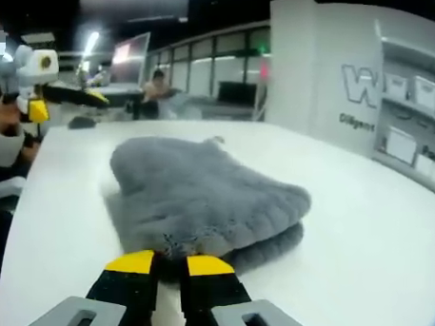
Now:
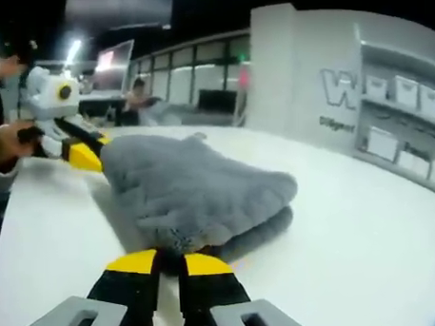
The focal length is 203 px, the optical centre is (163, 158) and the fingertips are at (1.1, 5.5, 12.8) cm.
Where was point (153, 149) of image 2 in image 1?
[164, 153]
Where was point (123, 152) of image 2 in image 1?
[132, 155]
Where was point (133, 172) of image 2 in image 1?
[140, 176]
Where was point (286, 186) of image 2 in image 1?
[298, 201]
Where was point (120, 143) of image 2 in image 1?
[132, 145]
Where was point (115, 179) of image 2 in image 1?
[123, 181]
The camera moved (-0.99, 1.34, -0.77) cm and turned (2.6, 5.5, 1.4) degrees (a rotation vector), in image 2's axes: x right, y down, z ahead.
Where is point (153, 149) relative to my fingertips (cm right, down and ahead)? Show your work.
Match in image 1: (164, 153)
Lens distortion: small
Corrected for the turn = (164, 153) rotated by (-2.6, -5.5, -1.4) degrees = (144, 162)
Shift in y = 162 - 149 = 13 px
Pixels from centre = 162 - 158 = 4 px
Depth = (focal length * move down - pixels from centre * move ahead) / shift = (203 * 1.34 - 4 * (-0.77)) / 13 = (272.02 - (-3.08)) / 13 = 275.1 / 13 = 21.2 cm
Right of the camera = (x - centre x) * depth / focal length = (153 - 163) * 21.2 / 203 = -1.0 cm
Down from the camera = (y - centre y) * depth / focal length = (149 - 158) * 21.2 / 203 = -0.9 cm
Offset = (right, down, depth) - fingertips = (-1.0, -0.9, 21.2) - (1.1, 5.5, 12.8) = (-2.1, -6.4, 8.4) cm
Is that point where the fingertips would close? no
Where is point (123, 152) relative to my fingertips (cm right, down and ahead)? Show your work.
Match in image 1: (132, 155)
Lens distortion: small
Corrected for the turn = (132, 155) rotated by (-2.6, -5.5, -1.4) degrees = (112, 165)
Shift in y = 165 - 152 = 13 px
Pixels from centre = 165 - 158 = 7 px
Depth = (focal length * move down - pixels from centre * move ahead) / shift = (203 * 1.34 - 7 * (-0.77)) / 13 = (272.02 - (-5.39)) / 13 = 277.41 / 13 = 21.3 cm
Right of the camera = (x - centre x) * depth / focal length = (123 - 163) * 21.3 / 203 = -4.2 cm
Down from the camera = (y - centre y) * depth / focal length = (152 - 158) * 21.3 / 203 = -0.6 cm
Offset = (right, down, depth) - fingertips = (-4.2, -0.6, 21.3) - (1.1, 5.5, 12.8) = (-5.3, -6.1, 8.5) cm
Is that point where the fingertips would close? no
